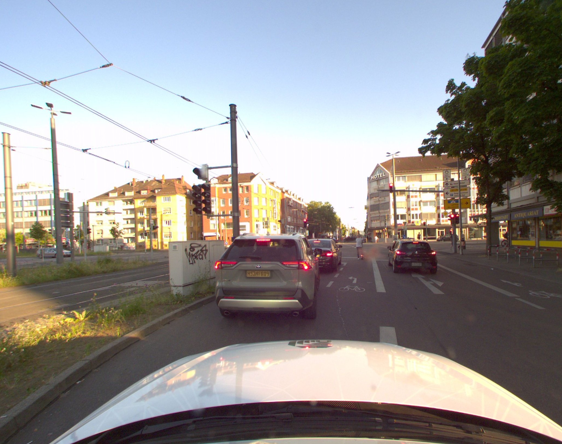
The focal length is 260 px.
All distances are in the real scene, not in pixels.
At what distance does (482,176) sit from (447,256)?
593 cm

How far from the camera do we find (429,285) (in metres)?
7.87

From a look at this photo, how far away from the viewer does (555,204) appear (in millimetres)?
9191

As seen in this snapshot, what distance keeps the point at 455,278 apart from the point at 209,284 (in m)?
8.49

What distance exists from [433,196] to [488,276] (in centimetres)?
5884

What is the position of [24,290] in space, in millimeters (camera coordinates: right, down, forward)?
(-8900, 2391, 10077)

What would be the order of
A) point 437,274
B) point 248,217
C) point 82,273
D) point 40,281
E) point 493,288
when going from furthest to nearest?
point 248,217 → point 82,273 → point 40,281 → point 437,274 → point 493,288

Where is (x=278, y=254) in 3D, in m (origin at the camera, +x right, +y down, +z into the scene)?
(-0.03, 0.57, 4.66)

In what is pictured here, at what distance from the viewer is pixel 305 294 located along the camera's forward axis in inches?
171

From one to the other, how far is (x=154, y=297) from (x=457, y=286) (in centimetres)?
878

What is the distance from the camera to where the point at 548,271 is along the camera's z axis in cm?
908

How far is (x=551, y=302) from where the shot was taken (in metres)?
5.37

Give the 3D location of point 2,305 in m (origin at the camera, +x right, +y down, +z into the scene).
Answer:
(-7.18, 2.16, 7.50)

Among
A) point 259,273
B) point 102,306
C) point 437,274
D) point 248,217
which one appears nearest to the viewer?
point 259,273

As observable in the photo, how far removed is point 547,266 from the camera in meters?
10.3

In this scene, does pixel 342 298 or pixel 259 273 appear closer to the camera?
pixel 259 273

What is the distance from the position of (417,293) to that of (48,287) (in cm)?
1258

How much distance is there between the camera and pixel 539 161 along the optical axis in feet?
30.7

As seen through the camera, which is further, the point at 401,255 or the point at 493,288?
the point at 401,255

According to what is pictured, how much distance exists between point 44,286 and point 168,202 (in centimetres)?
6874

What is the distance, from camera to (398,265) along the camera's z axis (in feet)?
34.5

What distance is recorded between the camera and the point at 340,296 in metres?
6.74
